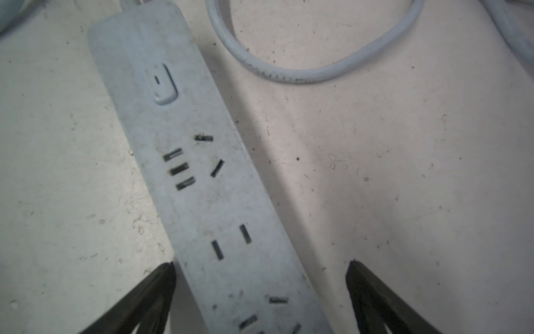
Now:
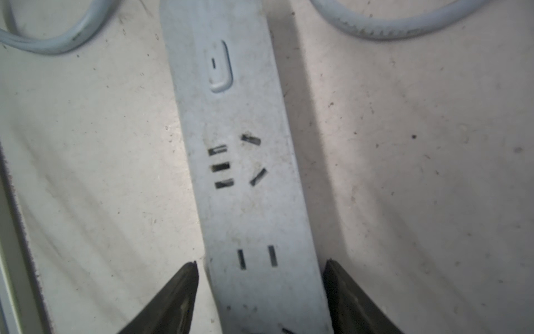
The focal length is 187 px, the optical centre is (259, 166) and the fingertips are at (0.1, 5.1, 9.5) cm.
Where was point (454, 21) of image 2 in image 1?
[328, 79]
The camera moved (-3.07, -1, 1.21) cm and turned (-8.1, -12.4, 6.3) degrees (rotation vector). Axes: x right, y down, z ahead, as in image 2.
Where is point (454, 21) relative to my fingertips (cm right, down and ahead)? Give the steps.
In image 1: (328, 79)
Lens distortion: small
Corrected for the turn = (328, 79) rotated by (8.1, 12.4, -6.3) degrees = (374, 20)
Parallax in x = 374 - 454 = -80 px
Pixels from centre = 374 - 259 = 115 px
Depth = (focal length * move right - pixels from centre * move ahead) / parallax = (187 * (-3.07) - 115 * 1.21) / (-80) = (-574.09 - 139.15) / (-80) = -713.24 / (-80) = 8.9 cm
Right of the camera ≈ 9.4 cm
Down from the camera ≈ -6.5 cm
From the fingertips = (right, down, depth) - fingertips = (9.4, -6.5, 8.9) - (0.1, 5.1, 9.5) = (9.3, -11.6, -0.6) cm
Would the fingertips close on that exact spot? no
